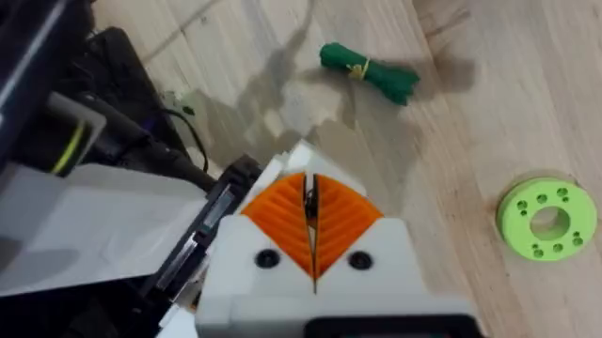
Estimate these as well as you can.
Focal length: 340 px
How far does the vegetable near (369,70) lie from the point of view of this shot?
Close to 33.4 cm.
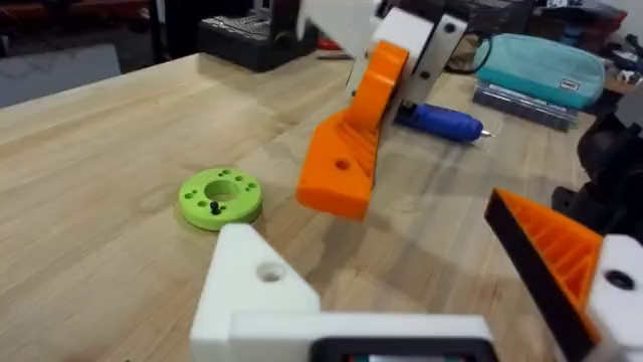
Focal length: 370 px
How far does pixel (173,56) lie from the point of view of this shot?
Close to 263.9 cm.
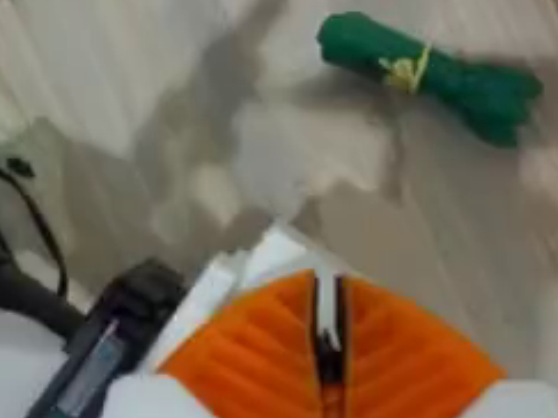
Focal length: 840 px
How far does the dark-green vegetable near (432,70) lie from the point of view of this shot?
Close to 36.4 cm.
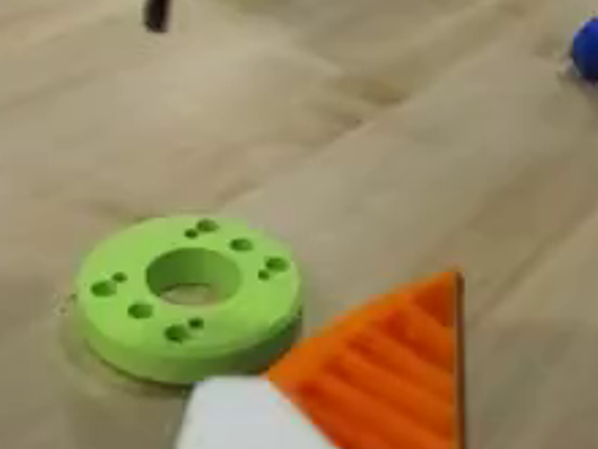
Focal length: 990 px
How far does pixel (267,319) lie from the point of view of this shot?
Close to 39.1 cm.
